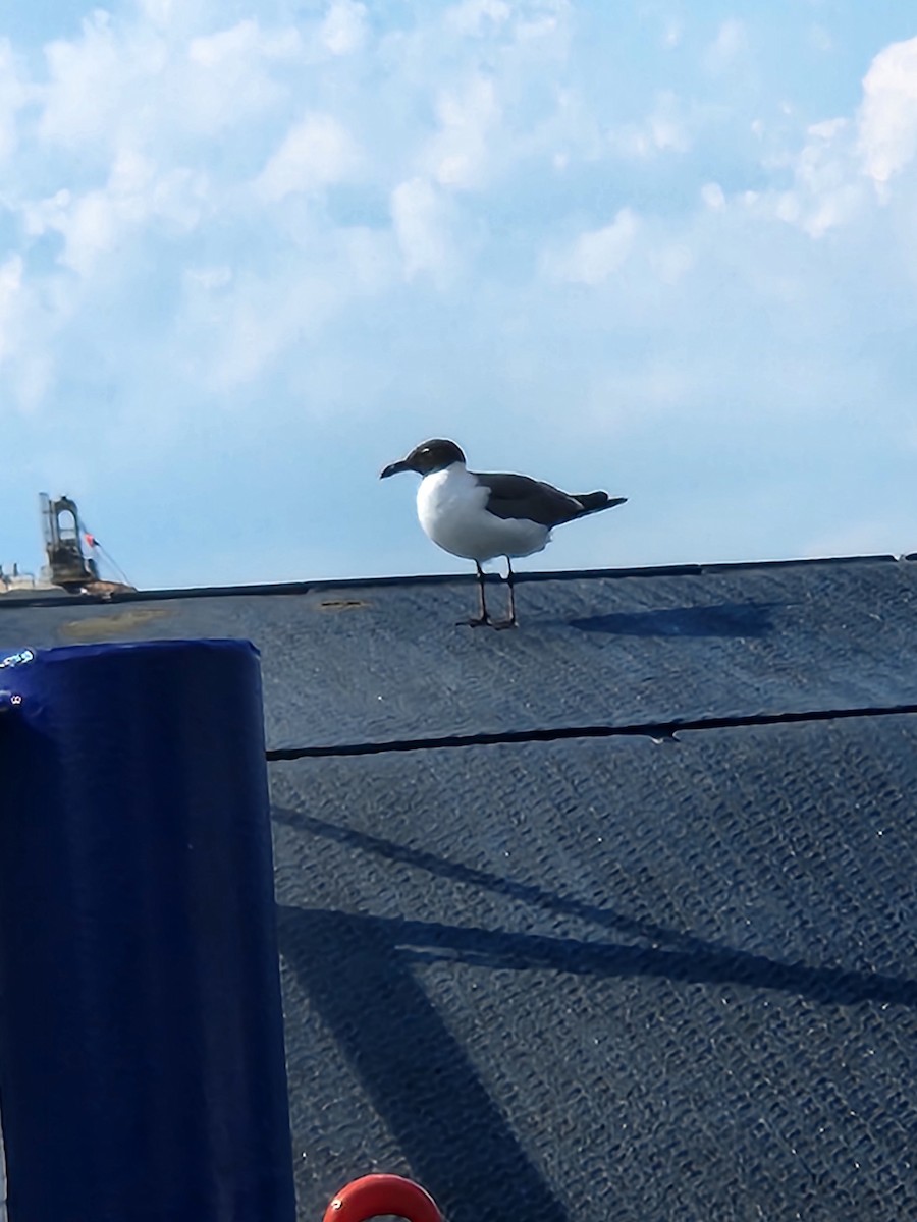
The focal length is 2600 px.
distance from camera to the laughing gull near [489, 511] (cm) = 390
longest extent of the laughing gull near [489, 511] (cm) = 37
